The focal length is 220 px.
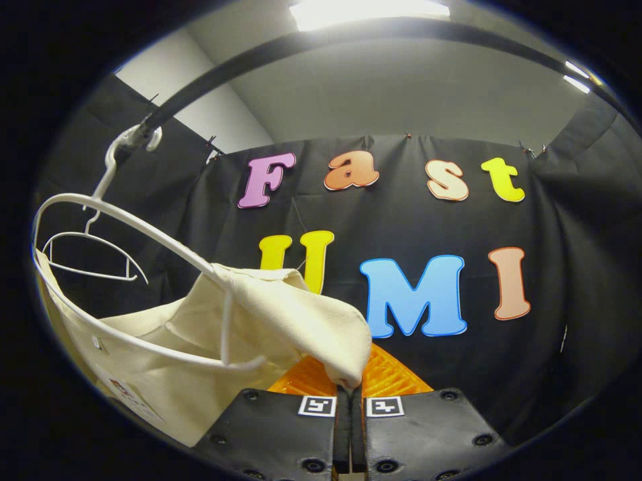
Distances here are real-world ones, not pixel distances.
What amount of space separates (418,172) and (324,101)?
156.9cm

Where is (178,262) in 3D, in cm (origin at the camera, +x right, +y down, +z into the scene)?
(-65.3, 10.7, 81.0)

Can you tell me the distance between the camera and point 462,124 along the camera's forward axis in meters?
1.574

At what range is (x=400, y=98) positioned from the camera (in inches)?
59.05

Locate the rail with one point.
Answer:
(295, 50)

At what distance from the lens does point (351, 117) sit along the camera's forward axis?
1837 mm

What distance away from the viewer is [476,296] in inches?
20.70

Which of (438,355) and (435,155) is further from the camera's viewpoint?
(435,155)

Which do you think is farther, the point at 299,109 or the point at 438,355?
the point at 299,109

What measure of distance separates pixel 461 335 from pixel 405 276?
295mm

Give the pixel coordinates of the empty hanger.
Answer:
(88, 254)

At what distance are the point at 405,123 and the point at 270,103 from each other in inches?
55.74

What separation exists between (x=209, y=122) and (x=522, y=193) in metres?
2.228

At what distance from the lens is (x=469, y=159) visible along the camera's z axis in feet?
2.400

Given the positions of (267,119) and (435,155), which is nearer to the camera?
(435,155)

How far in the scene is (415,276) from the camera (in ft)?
1.993

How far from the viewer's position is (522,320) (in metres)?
0.434

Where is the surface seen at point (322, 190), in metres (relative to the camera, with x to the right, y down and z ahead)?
(0.003, -0.222, 0.824)

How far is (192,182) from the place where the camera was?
3.333ft

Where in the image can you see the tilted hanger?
(122, 227)

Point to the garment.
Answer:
[202,347]
